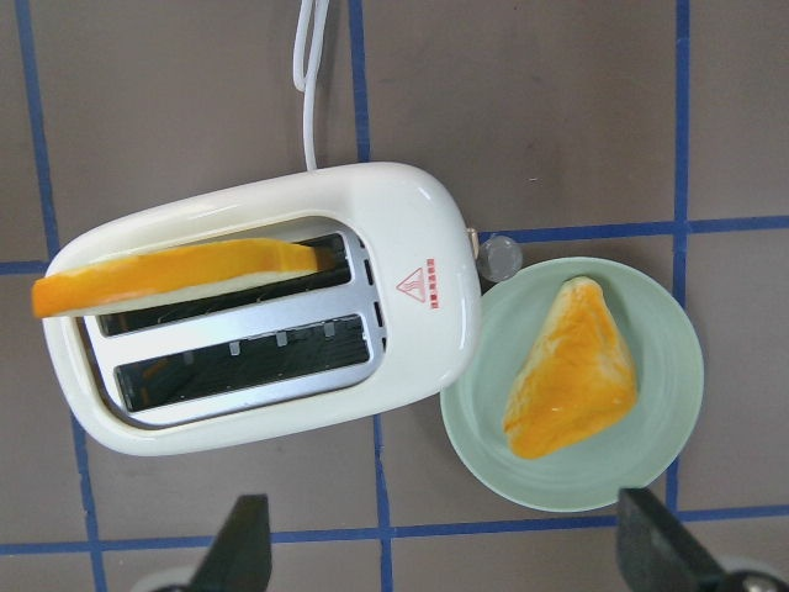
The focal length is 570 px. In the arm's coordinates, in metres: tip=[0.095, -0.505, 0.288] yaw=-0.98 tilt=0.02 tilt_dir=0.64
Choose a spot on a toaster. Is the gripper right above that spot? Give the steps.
Toaster: pixel (360, 338)
Going straight down, the gripper lands at: (421, 385)
Gap right in the image: about -0.031 m
Gap up in the image: about 0.022 m
Image right, in the arm's axes = (cos(yaw), sin(yaw)) = (cos(-0.98), sin(-0.98)) = (0.557, -0.830)
Image up, in the arm's axes = (-sin(yaw), cos(yaw)) = (0.830, 0.557)
Move = gap right * image right + gap up * image up = -0.031 * (0.557, -0.830) + 0.022 * (0.830, 0.557) = (0.001, 0.038) m
Target = tip + move = (0.095, -0.505) + (0.001, 0.038) = (0.096, -0.467) m
Length of the move = sqrt(0.001^2 + 0.038^2) = 0.038 m
Lined up (within 0.02 m)? 0.038 >= 0.02, so no
